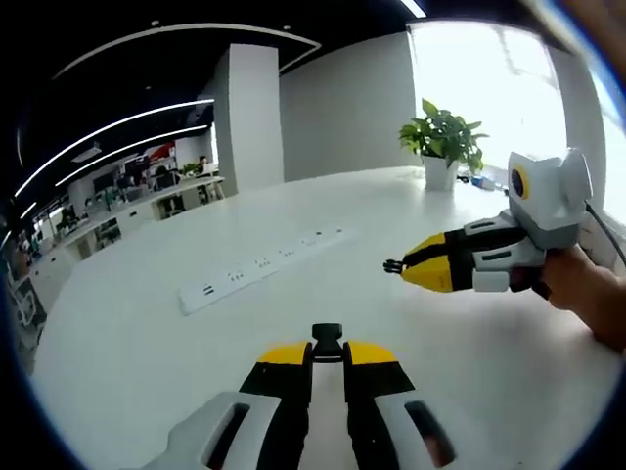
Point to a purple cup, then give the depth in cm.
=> No purple cup visible.
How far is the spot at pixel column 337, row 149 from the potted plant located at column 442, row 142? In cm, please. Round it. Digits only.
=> 229
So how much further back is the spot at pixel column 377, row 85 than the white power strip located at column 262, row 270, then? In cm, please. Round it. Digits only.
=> 161
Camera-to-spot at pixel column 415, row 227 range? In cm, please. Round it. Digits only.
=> 37
